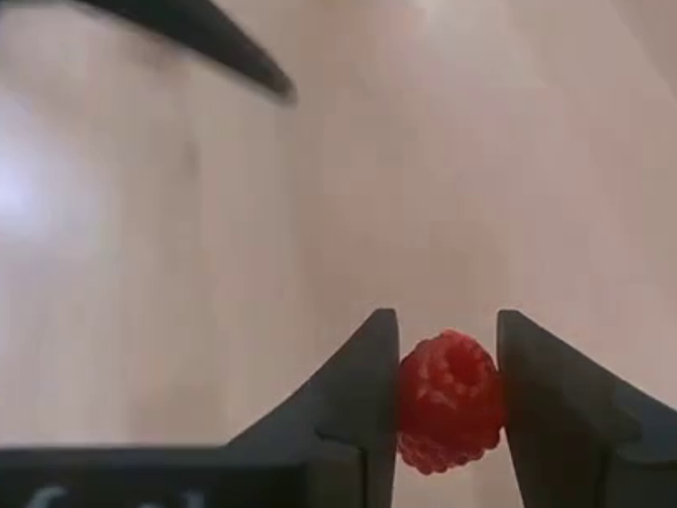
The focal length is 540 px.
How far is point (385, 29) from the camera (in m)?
0.309
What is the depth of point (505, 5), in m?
0.295
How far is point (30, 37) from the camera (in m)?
0.400
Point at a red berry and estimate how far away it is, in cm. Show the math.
Pixel: (453, 414)
Edge pixels: (451, 331), (451, 467)
Size in the image = 467 - 331 = 136 px
Physical size ≈ 2.4 cm
Depth = focal length · physical size / size in the image = 540 · 2.4 / 136 = 9.5 cm
